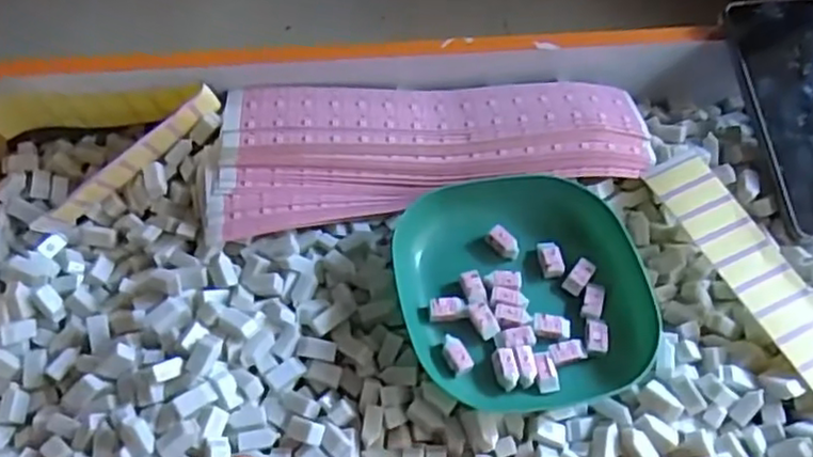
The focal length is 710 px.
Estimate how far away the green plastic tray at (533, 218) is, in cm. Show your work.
Edge pixels: (397, 294), (653, 294)
Real size ≈ 14.5 cm
Apparent size = 653 - 397 = 256 px
Distance from the camera = focal length * real size / apparent size = 710 * 14.5 / 256 = 40.2 cm
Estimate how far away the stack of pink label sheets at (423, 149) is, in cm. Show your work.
Edge pixels: (213, 169), (635, 103)
Real size ≈ 27.1 cm
Apparent size = sqrt((635 - 213)^2 + (169 - 103)^2) = 427 px
Distance from the camera = focal length * real size / apparent size = 710 * 27.1 / 427 = 45.1 cm
